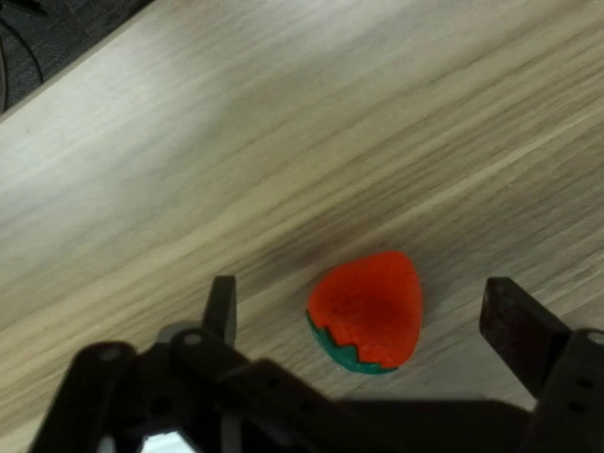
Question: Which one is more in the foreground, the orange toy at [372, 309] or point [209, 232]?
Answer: the orange toy at [372, 309]

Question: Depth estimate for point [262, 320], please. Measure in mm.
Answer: 213 mm

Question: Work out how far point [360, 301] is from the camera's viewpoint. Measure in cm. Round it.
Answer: 17 cm

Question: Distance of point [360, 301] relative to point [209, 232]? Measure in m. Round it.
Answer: 0.07 m

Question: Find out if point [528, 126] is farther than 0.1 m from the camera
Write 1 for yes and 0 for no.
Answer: 1

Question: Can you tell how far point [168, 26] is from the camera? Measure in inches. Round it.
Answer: 7 in

